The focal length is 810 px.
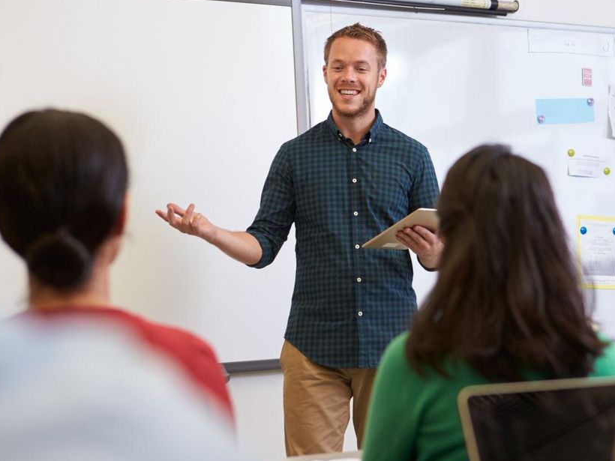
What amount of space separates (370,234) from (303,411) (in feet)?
1.92

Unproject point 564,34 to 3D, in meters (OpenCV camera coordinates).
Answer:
(1.17, -0.89, 3.68)

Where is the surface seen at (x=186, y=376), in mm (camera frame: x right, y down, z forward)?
(-114, 138, 769)

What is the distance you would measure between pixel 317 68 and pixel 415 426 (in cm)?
228

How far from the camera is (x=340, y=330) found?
8.20 feet

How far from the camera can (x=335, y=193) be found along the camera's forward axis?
8.50 feet

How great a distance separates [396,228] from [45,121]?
4.55 feet

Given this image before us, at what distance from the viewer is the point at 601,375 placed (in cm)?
118

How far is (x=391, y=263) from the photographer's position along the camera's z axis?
2566mm

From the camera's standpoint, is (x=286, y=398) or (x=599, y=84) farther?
(x=599, y=84)

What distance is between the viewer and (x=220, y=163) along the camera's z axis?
305 cm

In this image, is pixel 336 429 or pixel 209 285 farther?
pixel 209 285

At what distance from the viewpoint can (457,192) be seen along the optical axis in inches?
49.0

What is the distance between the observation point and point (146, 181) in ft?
9.70

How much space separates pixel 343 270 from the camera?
2542mm

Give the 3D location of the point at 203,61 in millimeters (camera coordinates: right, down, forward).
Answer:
(-390, -634, 3059)

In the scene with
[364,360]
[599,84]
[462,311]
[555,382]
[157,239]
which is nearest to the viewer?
[555,382]

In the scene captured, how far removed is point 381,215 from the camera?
2598 millimetres

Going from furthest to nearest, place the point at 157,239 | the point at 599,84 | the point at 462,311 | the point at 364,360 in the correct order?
the point at 599,84 → the point at 157,239 → the point at 364,360 → the point at 462,311

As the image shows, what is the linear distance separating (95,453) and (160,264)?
8.03 feet

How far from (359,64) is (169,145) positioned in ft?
2.57

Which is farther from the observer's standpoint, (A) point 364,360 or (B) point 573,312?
(A) point 364,360

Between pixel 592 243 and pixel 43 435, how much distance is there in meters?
3.46
